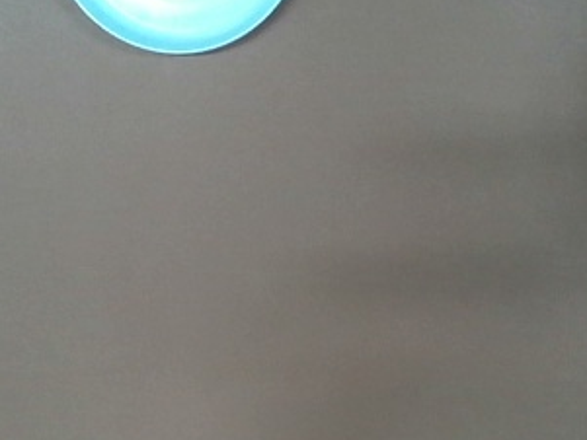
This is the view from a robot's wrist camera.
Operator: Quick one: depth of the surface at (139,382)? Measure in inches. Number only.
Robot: 24.8
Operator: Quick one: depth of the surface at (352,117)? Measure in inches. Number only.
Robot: 23.2
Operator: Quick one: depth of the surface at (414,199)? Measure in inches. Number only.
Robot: 23.8
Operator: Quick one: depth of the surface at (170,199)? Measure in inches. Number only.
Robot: 23.6
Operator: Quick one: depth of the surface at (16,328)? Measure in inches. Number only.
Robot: 24.3
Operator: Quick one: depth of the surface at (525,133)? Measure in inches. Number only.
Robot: 23.4
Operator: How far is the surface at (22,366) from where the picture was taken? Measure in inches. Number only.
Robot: 24.6
